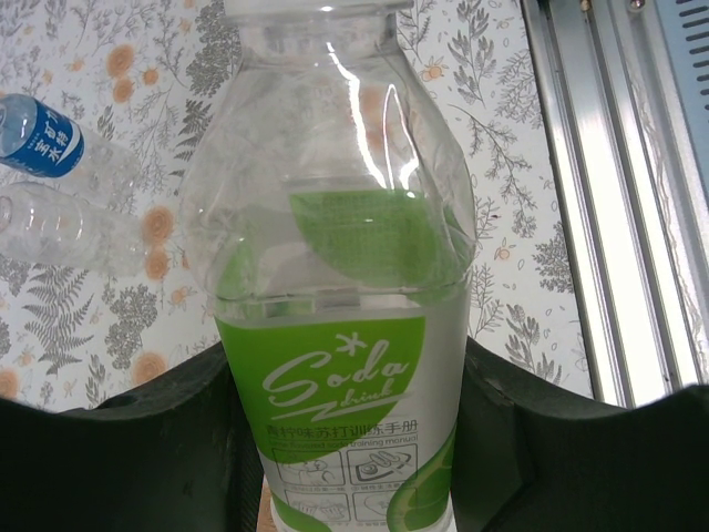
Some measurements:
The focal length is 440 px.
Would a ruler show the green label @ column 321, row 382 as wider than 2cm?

Yes.

